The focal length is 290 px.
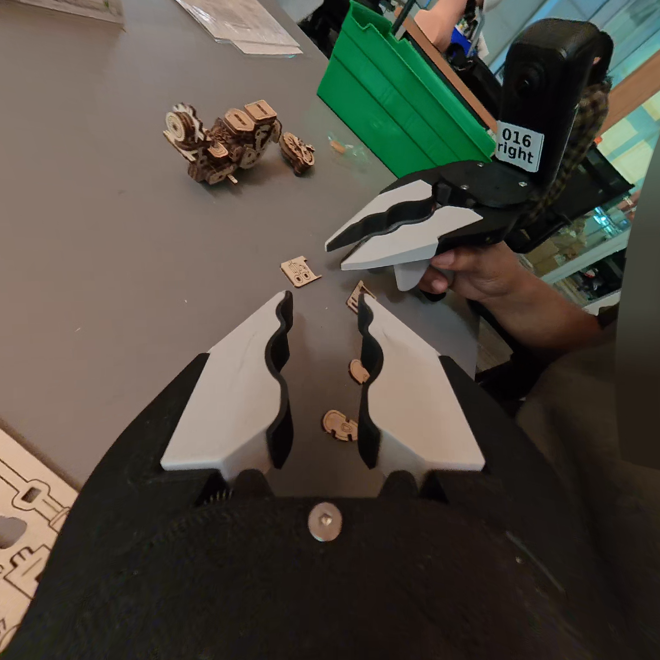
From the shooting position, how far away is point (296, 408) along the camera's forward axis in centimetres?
17.0

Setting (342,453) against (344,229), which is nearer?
(342,453)

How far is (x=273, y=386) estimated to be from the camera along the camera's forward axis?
0.270ft

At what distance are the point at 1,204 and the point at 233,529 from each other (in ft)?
0.60

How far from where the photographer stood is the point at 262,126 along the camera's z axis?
212 mm

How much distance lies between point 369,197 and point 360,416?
1.104ft

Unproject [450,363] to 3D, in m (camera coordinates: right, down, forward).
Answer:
(0.038, 0.010, 0.091)

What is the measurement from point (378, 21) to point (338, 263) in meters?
0.45

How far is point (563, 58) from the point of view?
15.3 centimetres

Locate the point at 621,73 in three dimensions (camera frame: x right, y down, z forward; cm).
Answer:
(382.0, -336.0, 373.2)

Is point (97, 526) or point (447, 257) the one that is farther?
point (447, 257)

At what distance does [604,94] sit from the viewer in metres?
1.14

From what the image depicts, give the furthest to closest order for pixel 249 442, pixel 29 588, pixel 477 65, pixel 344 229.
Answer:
1. pixel 477 65
2. pixel 344 229
3. pixel 29 588
4. pixel 249 442

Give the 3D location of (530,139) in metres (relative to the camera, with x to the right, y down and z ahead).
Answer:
(0.139, -0.132, 0.198)

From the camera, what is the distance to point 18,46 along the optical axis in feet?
0.57

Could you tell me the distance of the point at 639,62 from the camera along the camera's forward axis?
11.943ft

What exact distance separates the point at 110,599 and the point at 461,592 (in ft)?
0.17

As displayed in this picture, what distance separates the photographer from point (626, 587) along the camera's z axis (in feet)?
0.52

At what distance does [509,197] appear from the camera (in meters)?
0.20

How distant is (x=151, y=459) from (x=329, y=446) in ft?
0.40

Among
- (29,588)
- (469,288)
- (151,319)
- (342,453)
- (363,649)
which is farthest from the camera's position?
(469,288)

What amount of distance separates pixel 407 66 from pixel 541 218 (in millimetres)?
2073
